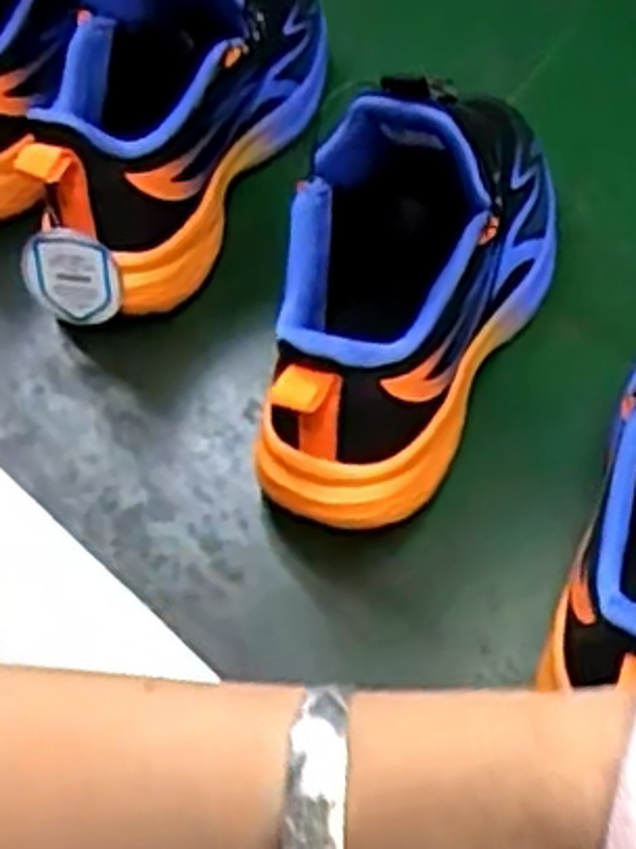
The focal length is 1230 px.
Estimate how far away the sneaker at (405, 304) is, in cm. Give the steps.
Edge pixels: (444, 85), (376, 531)
Physical size across the line of sight ≈ 19.4 cm
Apparent size = √((444 - 376)² + (531 - 85)²) = 451 px
Distance from the camera = focal length × physical size / apparent size = 1230 × 19.4 / 451 = 52.9 cm
